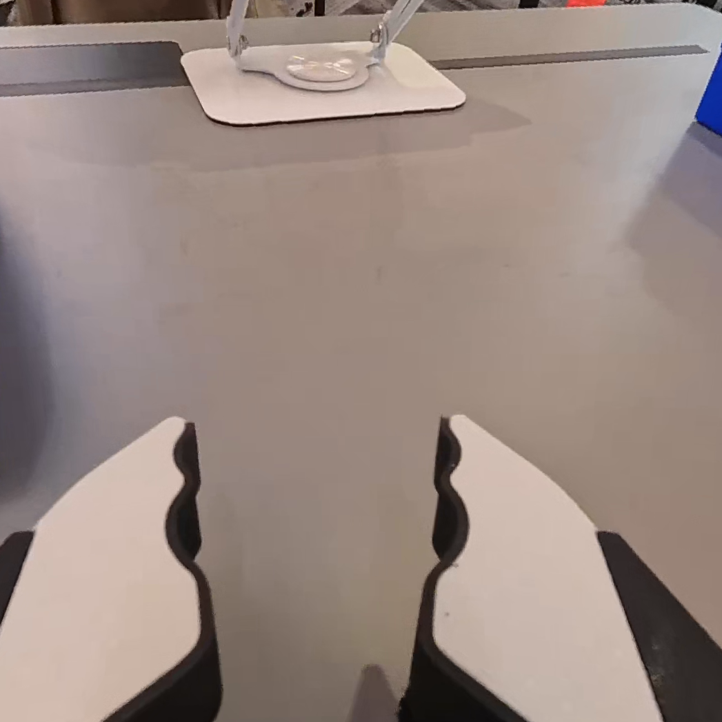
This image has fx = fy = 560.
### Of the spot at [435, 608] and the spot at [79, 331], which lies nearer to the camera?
the spot at [435, 608]

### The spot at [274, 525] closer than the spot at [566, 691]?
nope

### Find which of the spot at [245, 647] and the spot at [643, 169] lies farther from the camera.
the spot at [643, 169]

